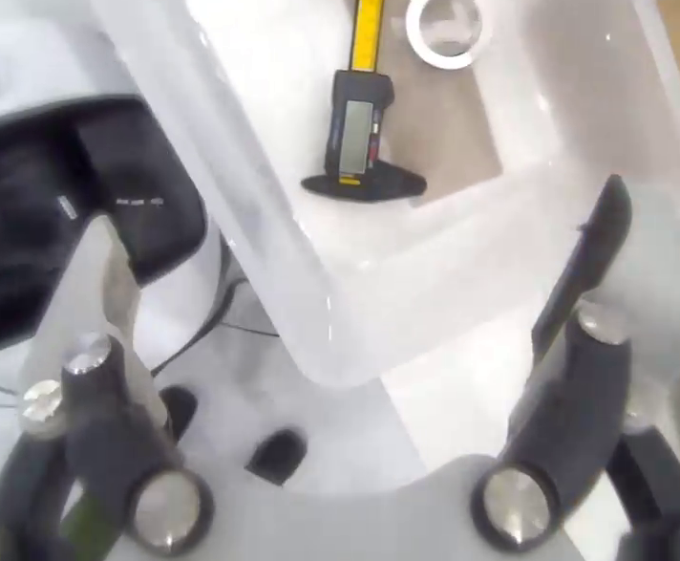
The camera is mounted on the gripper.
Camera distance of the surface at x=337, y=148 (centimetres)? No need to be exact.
Estimated at 25 cm.

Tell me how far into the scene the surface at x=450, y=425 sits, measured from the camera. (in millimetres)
It's about 344 mm away.

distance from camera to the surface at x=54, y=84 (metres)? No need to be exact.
0.60 m.

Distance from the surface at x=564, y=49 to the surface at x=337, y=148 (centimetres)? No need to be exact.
My estimate is 13 cm.

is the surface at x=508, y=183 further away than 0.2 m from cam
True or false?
True

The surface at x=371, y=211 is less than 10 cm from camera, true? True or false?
False

